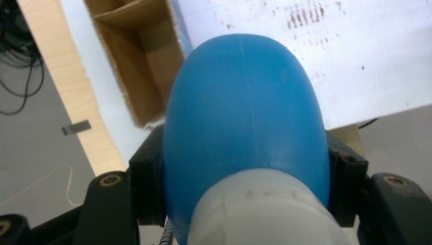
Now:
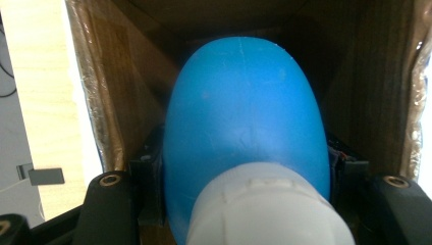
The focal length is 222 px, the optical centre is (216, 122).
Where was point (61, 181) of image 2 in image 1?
[89, 127]
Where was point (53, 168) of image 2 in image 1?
[83, 121]
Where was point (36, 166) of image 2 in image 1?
[73, 122]
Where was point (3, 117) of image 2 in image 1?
[20, 131]
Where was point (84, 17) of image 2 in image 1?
[97, 30]
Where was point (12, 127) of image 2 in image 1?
[29, 136]
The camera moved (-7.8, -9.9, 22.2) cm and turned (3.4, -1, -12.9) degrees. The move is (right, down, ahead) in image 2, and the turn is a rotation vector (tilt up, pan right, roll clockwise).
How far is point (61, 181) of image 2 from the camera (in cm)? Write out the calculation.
Match in image 1: (89, 127)
Lens distortion: small
Corrected for the turn = (89, 127) rotated by (-3.4, 1, 12.9) degrees = (95, 112)
Parallax in y = 112 - 181 = -69 px
Pixels from centre = 112 - 122 = -10 px
Depth = (focal length * move down - pixels from centre * move ahead) / parallax = (222 * (-9.9) - (-10) * 22.2) / (-69) = (-2197.8 - (-222)) / (-69) = -1975.8 / (-69) = 28.6 cm
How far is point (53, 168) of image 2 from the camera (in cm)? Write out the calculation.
Match in image 1: (83, 121)
Lens distortion: small
Corrected for the turn = (83, 121) rotated by (-3.4, 1, 12.9) degrees = (91, 105)
Parallax in y = 105 - 168 = -63 px
Pixels from centre = 105 - 122 = -17 px
Depth = (focal length * move down - pixels from centre * move ahead) / parallax = (222 * (-9.9) - (-17) * 22.2) / (-63) = (-2197.8 - (-377.4)) / (-63) = -1820.4 / (-63) = 28.9 cm
